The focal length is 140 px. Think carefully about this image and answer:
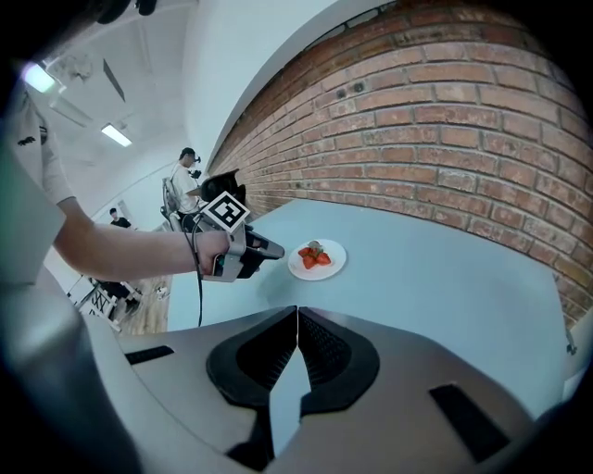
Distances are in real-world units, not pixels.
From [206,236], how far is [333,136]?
0.558 m

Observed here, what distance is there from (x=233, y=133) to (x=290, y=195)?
93.7cm

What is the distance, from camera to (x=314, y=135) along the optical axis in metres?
0.532

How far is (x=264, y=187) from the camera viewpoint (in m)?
1.162

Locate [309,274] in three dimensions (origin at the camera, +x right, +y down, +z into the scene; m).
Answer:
(0.026, 0.088, 0.321)

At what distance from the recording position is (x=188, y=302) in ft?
1.135

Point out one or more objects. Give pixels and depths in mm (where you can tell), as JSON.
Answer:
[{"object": "plate", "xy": [334, 263], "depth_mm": 328}, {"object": "brick wall", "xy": [435, 139]}]

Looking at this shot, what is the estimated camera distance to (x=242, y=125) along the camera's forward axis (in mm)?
909

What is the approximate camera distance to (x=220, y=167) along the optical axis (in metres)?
2.052

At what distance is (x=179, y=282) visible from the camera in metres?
0.444

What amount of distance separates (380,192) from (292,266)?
40.5 cm

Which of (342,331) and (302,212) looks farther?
(302,212)

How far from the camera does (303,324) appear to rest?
0.094 metres

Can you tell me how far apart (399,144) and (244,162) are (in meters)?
1.321

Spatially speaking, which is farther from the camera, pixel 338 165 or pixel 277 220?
pixel 277 220

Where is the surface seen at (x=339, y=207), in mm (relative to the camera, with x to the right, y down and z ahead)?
(184, -129, 595)

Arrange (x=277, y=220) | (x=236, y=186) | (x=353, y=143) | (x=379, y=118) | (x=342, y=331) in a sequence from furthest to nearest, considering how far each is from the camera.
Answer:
(x=236, y=186)
(x=277, y=220)
(x=353, y=143)
(x=379, y=118)
(x=342, y=331)

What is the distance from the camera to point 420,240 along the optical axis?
1.013 ft
